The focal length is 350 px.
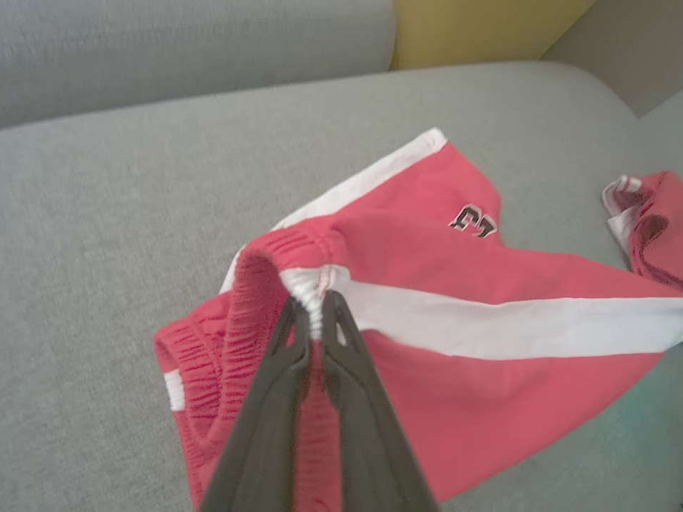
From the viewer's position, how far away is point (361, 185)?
266 millimetres

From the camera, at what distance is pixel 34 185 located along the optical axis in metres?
0.20

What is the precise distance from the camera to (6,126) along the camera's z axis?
29.7 centimetres

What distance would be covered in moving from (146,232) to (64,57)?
226 millimetres

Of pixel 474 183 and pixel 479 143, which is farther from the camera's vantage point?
pixel 479 143

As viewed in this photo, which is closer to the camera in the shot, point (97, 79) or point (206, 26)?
point (97, 79)

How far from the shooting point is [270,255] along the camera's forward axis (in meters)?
0.10

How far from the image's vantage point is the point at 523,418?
0.19 metres

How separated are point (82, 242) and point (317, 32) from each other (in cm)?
37.5

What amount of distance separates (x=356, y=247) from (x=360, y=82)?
27.8 centimetres

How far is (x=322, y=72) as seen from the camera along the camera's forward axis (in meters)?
0.46

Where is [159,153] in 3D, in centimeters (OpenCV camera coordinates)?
(-12.6, -7.1, 23.4)

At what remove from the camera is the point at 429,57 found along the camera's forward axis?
0.55m

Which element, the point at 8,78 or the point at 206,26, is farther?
the point at 206,26

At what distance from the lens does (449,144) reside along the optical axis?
306mm

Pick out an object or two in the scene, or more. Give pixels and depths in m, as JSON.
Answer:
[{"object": "sofa backrest", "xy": [144, 50], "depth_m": 0.325}, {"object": "garment", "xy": [464, 333], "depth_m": 0.173}, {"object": "yellow cushion", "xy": [479, 29], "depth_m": 0.512}]

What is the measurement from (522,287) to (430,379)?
8.2cm

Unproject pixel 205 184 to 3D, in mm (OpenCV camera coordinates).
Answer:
(-92, -49, 232)
